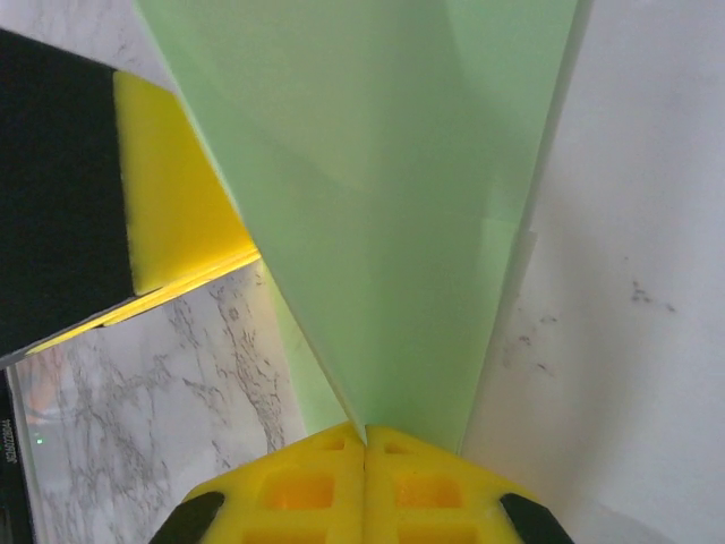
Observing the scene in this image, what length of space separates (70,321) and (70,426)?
0.781 feet

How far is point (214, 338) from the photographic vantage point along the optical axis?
0.493ft

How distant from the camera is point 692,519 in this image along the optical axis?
0.060 metres

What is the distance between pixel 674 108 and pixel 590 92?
0.042ft

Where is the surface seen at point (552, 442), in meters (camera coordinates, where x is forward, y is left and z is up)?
(0.073, -0.031, -0.028)

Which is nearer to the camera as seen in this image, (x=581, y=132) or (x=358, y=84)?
(x=581, y=132)

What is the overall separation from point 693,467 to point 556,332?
25mm

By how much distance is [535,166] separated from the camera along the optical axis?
0.256 ft

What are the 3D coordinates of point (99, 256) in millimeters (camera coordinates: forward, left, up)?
(70, 42, 3)

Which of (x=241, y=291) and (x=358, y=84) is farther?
(x=241, y=291)

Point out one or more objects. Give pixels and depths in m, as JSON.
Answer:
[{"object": "sheet", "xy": [386, 159], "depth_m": 0.095}]

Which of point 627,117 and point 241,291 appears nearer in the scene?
point 627,117

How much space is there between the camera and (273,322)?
0.419ft

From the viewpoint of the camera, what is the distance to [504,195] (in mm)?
81

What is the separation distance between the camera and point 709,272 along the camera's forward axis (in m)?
0.060

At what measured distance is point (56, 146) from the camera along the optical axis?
0.221 feet

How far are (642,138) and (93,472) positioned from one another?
10.57 inches

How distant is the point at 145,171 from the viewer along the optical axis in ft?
0.231
